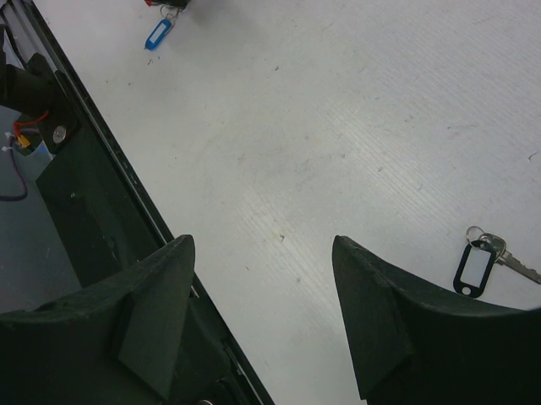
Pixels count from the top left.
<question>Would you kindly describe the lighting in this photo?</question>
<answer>Rather dim and greyish</answer>
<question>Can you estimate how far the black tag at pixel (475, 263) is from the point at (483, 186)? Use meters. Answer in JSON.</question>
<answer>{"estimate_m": 0.064}</answer>
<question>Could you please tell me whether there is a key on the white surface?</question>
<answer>Yes, there is a key on the white surface.</answer>
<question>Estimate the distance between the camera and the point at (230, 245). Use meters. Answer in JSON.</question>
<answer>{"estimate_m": 0.364}</answer>
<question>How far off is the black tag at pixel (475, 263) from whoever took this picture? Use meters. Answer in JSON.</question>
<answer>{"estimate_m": 0.267}</answer>
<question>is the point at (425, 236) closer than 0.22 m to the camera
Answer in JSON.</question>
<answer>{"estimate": false}</answer>
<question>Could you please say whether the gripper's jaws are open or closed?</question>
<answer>Open, with a gap between them</answer>
